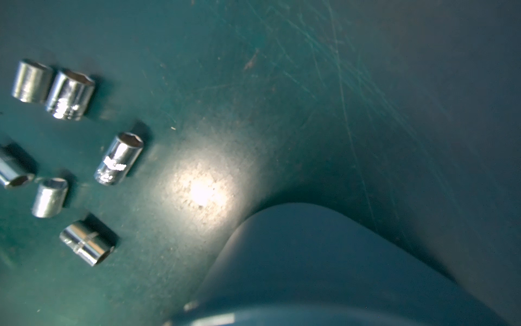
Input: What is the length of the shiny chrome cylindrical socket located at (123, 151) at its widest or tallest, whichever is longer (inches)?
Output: 1.2 in.
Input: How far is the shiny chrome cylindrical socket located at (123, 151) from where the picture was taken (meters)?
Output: 0.091 m.
